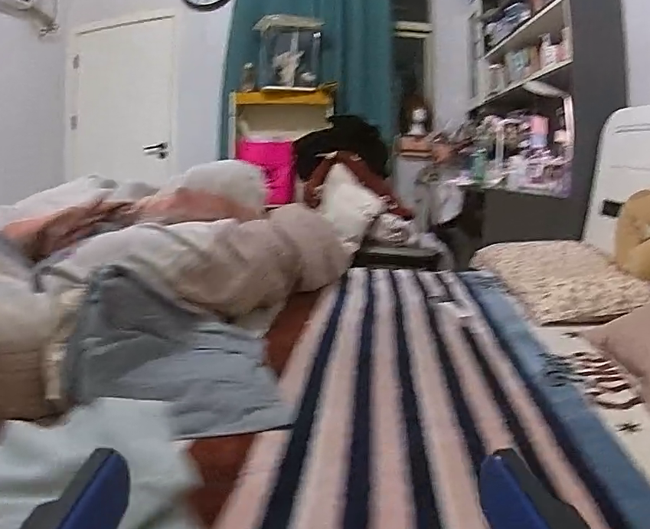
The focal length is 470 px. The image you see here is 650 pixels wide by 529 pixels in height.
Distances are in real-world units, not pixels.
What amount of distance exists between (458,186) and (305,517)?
1.702 meters

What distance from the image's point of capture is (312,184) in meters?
2.278

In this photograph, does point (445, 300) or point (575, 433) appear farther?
point (445, 300)

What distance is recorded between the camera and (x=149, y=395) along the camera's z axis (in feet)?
1.736

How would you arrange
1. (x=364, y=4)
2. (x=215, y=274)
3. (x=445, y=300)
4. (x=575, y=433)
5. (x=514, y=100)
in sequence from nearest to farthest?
(x=575, y=433)
(x=215, y=274)
(x=445, y=300)
(x=514, y=100)
(x=364, y=4)

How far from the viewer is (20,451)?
0.818 feet

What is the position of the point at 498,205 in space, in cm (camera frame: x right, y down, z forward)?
(61.3, -21.7, 157.6)

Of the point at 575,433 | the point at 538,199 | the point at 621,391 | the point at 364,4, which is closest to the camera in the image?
the point at 575,433

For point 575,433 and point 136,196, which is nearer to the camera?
point 575,433

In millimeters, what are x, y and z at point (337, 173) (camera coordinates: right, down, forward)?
(59, -429, 2190)

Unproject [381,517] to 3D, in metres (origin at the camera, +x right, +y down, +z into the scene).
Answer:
(0.055, 0.231, 0.386)

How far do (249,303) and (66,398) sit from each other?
477mm

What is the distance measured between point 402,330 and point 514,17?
6.336 ft

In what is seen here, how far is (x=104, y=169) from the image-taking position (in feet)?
10.618

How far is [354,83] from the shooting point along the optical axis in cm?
295.3

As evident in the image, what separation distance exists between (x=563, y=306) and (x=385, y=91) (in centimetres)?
234.4

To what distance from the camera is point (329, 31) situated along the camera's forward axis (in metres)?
2.884

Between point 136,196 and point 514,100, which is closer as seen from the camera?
point 136,196

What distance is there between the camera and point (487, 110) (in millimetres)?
2661

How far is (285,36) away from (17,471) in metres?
3.024

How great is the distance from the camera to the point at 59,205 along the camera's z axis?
28.51 inches

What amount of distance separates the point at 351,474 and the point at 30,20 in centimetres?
356.7

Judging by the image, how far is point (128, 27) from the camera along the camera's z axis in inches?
118.27
